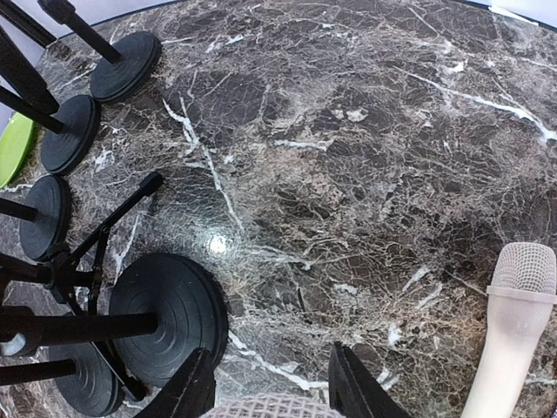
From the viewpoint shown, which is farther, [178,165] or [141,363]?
[178,165]

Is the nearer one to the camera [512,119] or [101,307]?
[512,119]

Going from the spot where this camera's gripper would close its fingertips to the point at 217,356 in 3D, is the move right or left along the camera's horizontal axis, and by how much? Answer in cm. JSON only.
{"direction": "left", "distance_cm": 3.9}

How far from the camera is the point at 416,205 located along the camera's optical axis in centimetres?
19.2

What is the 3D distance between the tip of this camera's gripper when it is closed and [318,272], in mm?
112

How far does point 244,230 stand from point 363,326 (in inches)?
4.34

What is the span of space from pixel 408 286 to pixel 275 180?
0.12 metres

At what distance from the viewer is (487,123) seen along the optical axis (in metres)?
0.19

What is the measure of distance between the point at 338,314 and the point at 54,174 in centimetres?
35.4

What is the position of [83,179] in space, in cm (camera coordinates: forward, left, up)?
(29.3, 21.2, 3.4)

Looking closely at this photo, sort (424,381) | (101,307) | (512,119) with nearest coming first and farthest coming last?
(424,381) < (512,119) < (101,307)

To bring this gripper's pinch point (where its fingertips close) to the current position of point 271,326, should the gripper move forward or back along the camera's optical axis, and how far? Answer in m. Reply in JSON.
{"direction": "forward", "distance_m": 0.107}

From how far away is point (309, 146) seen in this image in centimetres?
22.5

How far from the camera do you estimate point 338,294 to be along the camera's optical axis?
19.3cm

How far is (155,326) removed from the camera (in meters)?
0.20

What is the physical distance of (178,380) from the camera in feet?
0.23

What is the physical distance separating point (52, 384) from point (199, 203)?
11.49 inches

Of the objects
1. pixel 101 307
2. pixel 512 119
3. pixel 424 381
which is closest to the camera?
pixel 424 381

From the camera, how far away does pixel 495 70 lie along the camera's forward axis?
0.19 m

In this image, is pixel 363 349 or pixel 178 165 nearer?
pixel 363 349

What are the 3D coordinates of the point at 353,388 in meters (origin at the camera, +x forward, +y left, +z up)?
(0.068, -0.022, -0.048)

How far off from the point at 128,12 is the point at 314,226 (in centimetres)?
47.4

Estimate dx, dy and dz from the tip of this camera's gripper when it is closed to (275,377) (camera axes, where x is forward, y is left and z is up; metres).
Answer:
(0.096, -0.003, -0.067)

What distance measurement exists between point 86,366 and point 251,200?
0.713 ft

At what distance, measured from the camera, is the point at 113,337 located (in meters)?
0.16

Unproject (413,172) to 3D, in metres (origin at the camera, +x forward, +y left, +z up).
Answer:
(0.197, -0.103, 0.027)

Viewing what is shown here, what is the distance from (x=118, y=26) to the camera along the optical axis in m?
0.36
